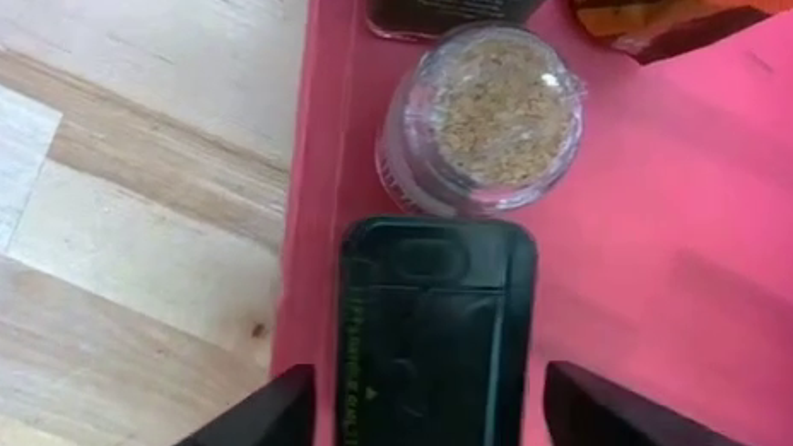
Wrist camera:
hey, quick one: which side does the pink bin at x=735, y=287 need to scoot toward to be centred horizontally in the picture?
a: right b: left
b
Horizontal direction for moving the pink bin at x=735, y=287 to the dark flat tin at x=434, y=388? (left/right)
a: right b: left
b
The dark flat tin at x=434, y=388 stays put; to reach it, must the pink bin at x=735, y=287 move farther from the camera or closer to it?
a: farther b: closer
b
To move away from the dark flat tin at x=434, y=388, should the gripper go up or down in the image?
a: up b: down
b
